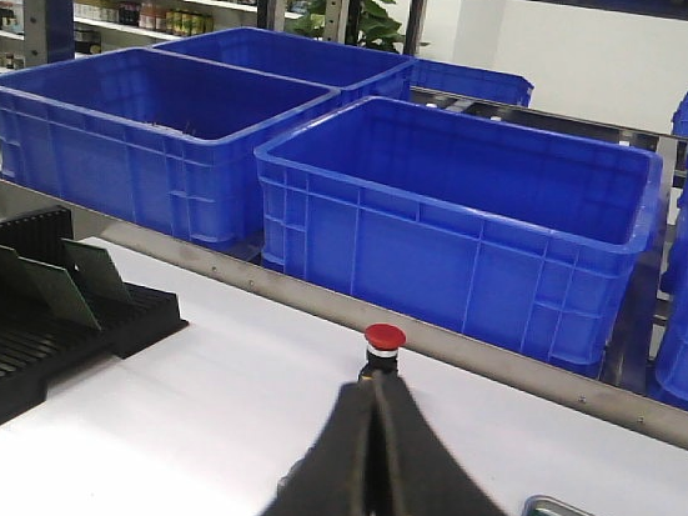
Give me the depth of the surface at (505,477). Use cm. Tell me briefly.
Answer:
Looks like 51.6 cm.
Depth of the surface at (547,179) from the viewer in cm? Tell me briefly.
Answer:
Roughly 85.4 cm from the viewpoint.
From this vantage point, how far off is the surface at (662,150) in cm? Tell me briefly.
Answer:
Estimated at 126.8 cm.
